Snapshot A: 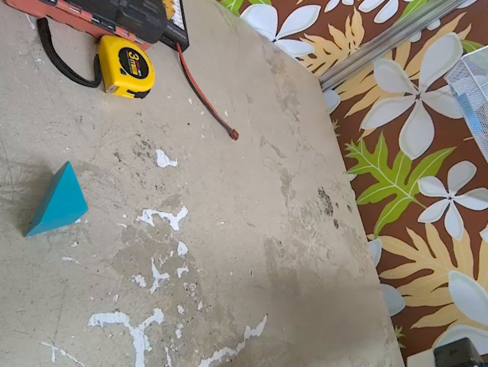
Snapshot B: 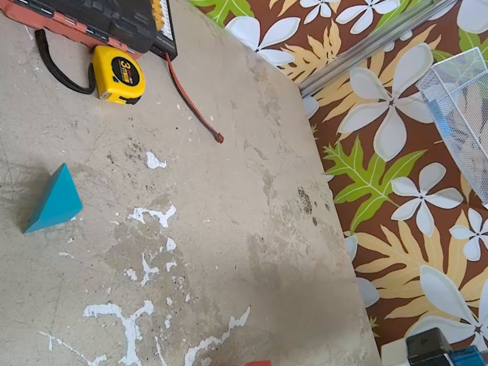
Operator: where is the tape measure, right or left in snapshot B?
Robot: left
